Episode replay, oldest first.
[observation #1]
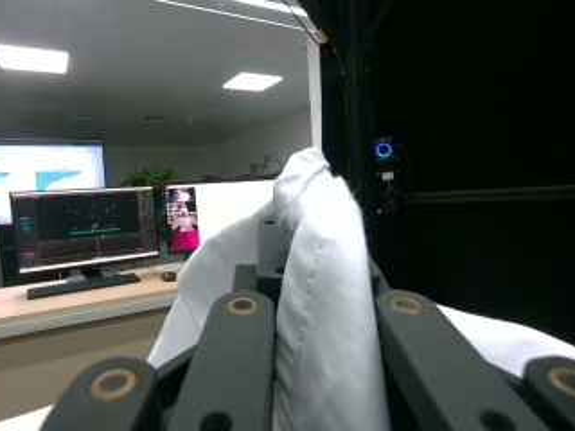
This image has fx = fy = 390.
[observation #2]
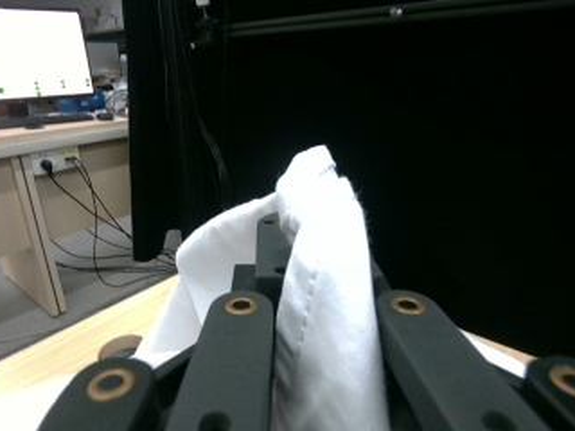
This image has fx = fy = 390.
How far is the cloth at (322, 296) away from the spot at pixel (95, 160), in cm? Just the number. 167
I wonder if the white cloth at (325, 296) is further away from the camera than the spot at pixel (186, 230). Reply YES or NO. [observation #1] NO
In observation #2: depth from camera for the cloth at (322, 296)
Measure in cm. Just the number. 7
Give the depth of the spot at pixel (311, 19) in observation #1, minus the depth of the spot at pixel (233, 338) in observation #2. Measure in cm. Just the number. 138
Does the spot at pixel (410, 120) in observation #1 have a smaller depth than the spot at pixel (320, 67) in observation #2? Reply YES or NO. NO
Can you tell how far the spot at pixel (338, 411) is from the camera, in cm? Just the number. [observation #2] 7
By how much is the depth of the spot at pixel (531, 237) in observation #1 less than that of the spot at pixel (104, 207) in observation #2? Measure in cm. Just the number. 47
